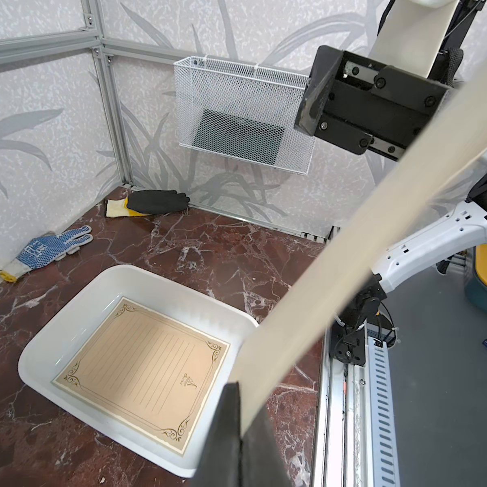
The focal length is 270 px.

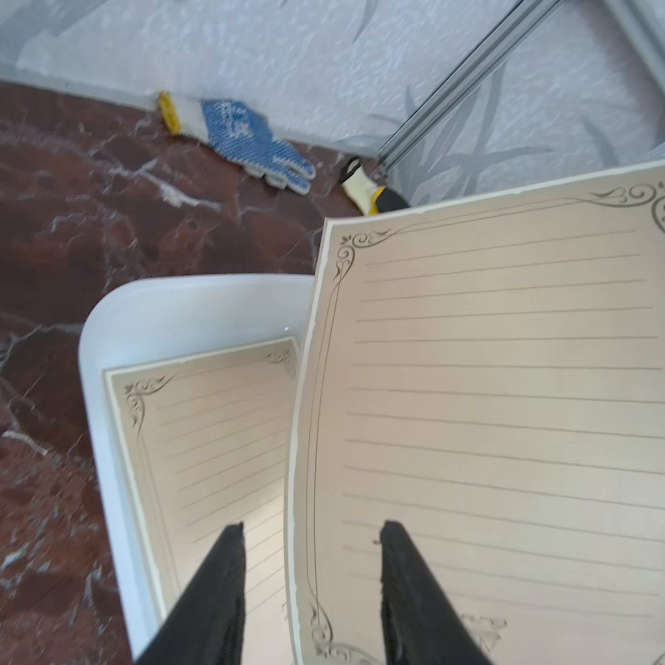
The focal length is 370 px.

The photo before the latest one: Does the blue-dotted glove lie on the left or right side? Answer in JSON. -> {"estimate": "left"}
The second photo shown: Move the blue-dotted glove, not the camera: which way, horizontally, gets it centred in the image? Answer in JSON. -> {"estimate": "right"}
